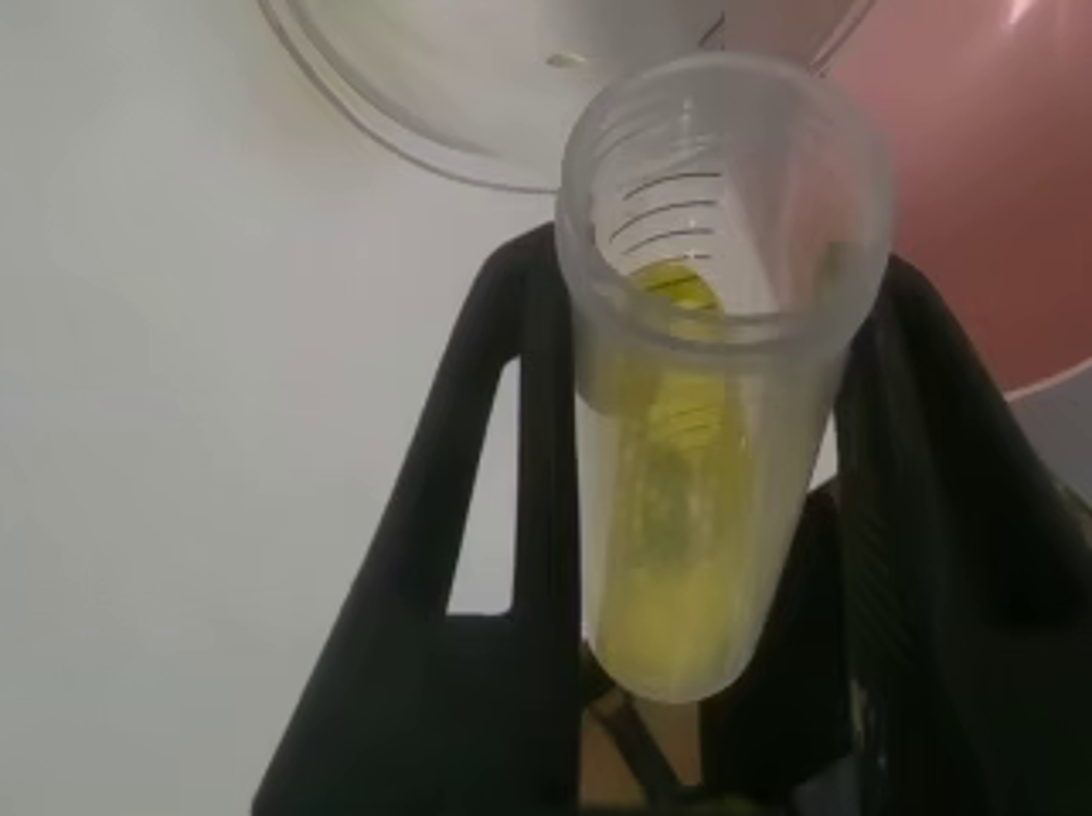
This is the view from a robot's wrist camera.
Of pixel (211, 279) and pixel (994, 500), pixel (211, 279) is lower.
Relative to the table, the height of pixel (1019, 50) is 2 centimeters.
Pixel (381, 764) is 17 centimeters above the table.
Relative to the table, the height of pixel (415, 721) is 17 centimeters.
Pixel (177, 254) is 0 centimeters above the table.
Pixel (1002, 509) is 17 centimeters above the table.
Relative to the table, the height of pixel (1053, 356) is 7 centimeters.
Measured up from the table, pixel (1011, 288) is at 5 centimeters.
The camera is 21 centimeters above the table.
